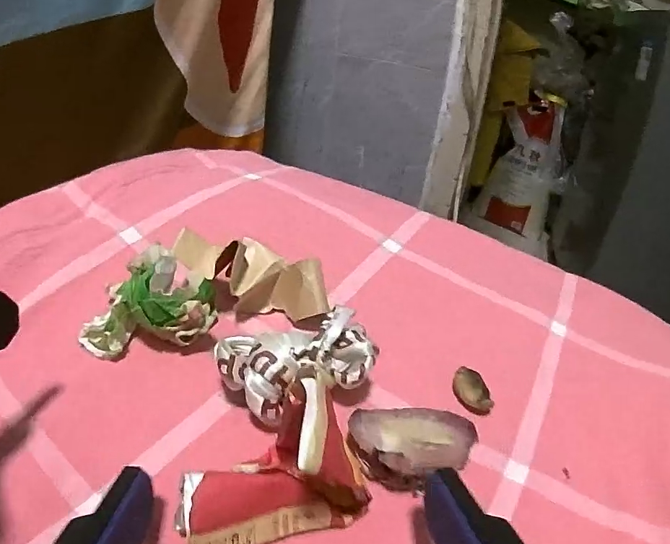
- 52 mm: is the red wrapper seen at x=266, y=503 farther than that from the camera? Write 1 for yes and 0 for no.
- 1
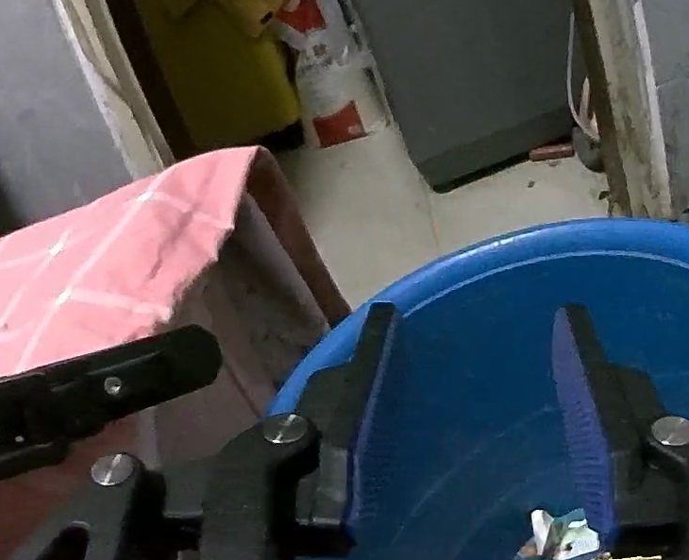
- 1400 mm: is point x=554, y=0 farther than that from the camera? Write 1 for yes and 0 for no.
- 0
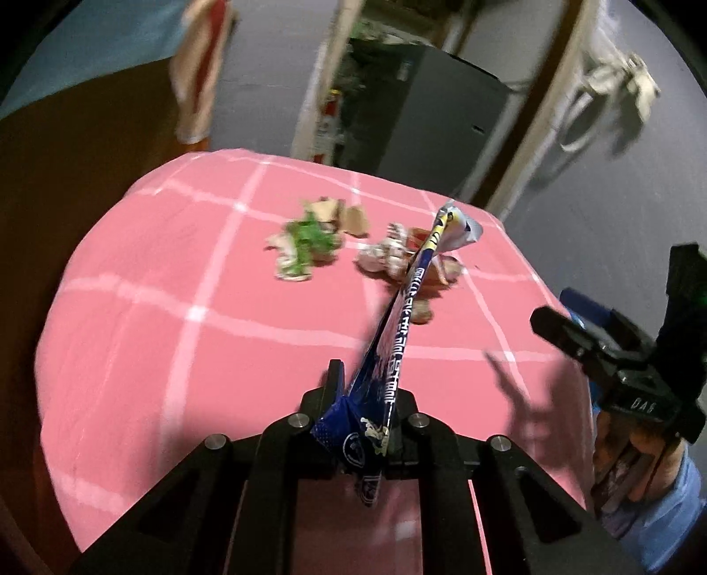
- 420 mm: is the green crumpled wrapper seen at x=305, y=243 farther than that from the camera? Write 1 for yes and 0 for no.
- 0
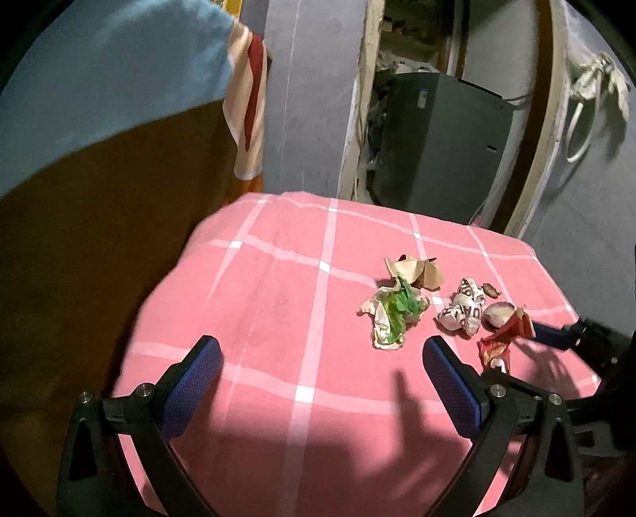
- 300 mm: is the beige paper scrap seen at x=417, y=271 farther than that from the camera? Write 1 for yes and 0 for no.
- 0
